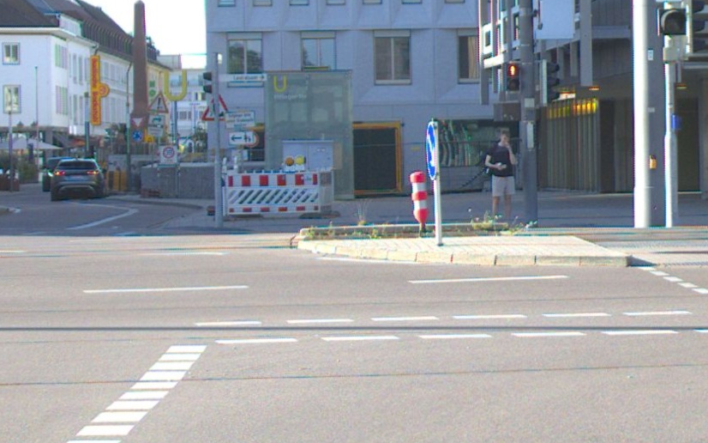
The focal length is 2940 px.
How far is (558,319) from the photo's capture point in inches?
888

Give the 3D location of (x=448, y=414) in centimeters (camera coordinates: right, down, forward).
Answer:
(50, 100, 1539)

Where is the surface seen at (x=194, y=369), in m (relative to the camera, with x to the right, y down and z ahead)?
(-1.00, 0.92, 18.55)

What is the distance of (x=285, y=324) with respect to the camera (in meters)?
22.4

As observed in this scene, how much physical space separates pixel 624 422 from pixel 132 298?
1081cm

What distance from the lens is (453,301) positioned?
81.2ft

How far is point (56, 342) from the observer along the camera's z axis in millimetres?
20616

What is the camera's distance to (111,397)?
16.7 m

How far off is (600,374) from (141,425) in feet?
13.4

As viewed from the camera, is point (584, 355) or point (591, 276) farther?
point (591, 276)

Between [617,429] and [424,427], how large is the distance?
0.98 metres

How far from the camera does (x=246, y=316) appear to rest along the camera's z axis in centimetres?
2323

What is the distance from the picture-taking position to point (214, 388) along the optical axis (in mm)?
17230

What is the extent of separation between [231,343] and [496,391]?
3.96 m

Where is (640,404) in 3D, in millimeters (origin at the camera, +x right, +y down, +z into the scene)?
(1552, 984, 15855)

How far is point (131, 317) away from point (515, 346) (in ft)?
13.8

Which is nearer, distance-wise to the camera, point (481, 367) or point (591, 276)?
point (481, 367)

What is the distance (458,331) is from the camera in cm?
2126

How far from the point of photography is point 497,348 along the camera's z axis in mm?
19757

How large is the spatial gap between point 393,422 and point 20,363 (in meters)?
4.80
